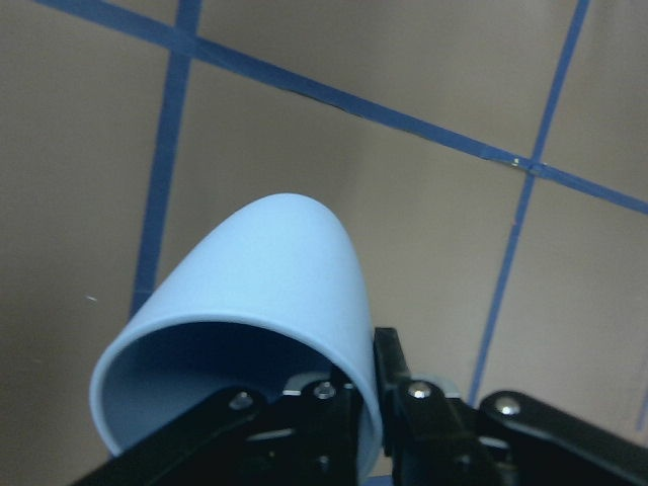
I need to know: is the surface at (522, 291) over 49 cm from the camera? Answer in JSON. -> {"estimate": false}
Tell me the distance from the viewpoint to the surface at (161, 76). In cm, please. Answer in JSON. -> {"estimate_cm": 23.1}
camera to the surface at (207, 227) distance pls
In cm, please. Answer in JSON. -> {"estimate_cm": 25.7}
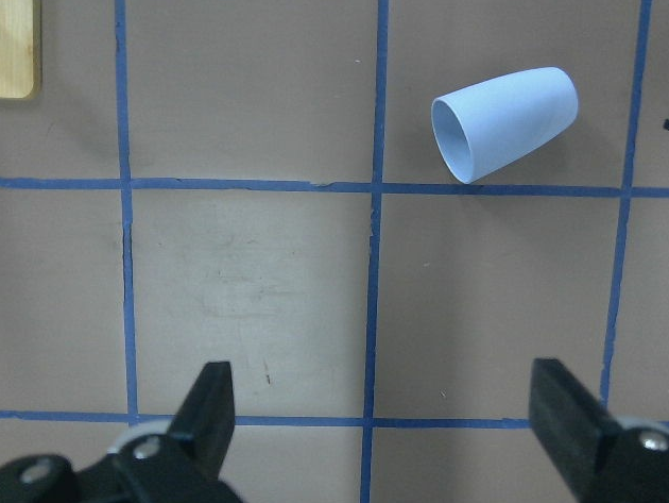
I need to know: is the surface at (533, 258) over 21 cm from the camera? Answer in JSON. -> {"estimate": true}
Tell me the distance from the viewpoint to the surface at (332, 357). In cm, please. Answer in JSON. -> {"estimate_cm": 47.5}
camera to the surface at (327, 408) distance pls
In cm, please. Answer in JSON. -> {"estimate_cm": 48.0}
